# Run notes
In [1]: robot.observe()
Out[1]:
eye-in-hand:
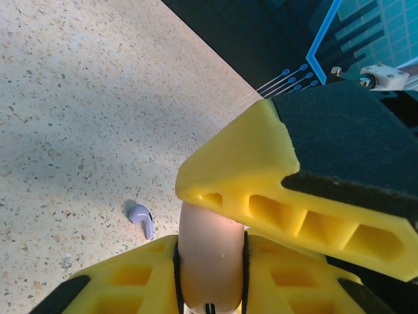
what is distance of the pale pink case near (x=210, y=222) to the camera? About 0.074 m.
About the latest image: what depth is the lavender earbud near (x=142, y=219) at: Roughly 0.215 m from the viewpoint.
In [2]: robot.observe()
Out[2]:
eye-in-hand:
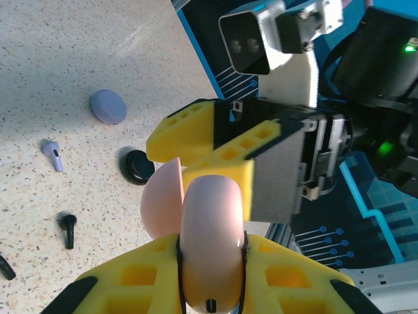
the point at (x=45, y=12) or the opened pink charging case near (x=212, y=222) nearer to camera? The opened pink charging case near (x=212, y=222) is nearer the lens.
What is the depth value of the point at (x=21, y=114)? The camera is 0.255 m from the point at (x=21, y=114).
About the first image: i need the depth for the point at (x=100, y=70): It's roughly 0.258 m from the lens.
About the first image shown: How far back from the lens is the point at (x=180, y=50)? The camera is 0.415 m from the point at (x=180, y=50).
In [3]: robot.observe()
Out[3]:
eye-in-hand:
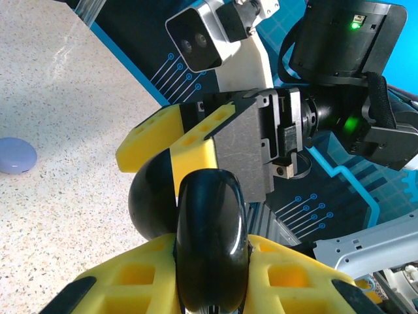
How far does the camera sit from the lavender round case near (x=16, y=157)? 0.305 m.
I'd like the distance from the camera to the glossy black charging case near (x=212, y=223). I'd estimate 0.066 m.
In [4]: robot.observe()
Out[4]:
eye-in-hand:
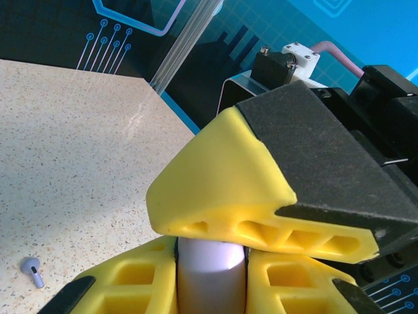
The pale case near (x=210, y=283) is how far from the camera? 0.069 m or so.
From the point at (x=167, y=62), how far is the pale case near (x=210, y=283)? Somewhere around 0.802 m.
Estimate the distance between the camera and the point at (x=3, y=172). The camera is 0.322 m from the point at (x=3, y=172).
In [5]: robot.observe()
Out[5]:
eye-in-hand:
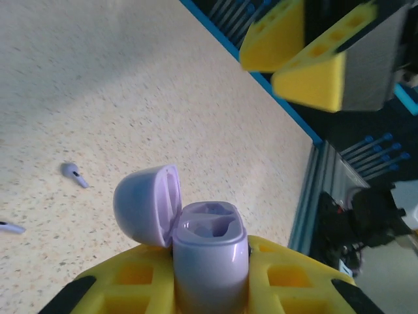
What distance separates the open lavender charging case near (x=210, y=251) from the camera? About 0.062 m from the camera.
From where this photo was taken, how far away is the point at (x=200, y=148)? It's roughly 0.425 m from the lens.
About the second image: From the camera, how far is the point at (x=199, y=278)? That's 0.073 m.
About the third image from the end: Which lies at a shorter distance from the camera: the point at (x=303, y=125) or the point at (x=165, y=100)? It's the point at (x=303, y=125).
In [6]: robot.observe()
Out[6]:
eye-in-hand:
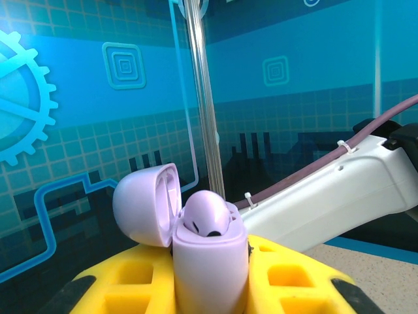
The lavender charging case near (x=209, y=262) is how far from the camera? Approximately 0.059 m.
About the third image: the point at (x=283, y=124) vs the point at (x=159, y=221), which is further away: It's the point at (x=283, y=124).
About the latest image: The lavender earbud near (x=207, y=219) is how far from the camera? 0.064 m or so.
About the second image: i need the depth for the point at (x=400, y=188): I'd estimate 0.213 m.
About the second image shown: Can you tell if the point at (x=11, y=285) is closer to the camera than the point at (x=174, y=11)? yes
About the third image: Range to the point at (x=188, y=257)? Close to 0.065 m.
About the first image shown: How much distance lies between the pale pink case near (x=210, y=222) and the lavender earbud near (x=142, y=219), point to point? About 0.156 m apart.
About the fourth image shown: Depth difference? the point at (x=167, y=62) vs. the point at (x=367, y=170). By about 0.729 m.
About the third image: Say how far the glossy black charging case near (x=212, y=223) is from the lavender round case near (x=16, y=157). About 0.334 m.
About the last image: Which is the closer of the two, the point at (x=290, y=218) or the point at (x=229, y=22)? It looks like the point at (x=290, y=218) is nearer.
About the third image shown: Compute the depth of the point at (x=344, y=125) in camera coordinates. Approximately 0.223 m.
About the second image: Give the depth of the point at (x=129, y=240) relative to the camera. 0.300 m, roughly.
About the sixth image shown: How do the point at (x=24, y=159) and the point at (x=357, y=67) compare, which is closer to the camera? Should be the point at (x=24, y=159).
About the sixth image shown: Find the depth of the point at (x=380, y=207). The point at (x=380, y=207) sits about 0.196 m away.
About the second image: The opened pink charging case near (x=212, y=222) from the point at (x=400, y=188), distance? ~0.213 m
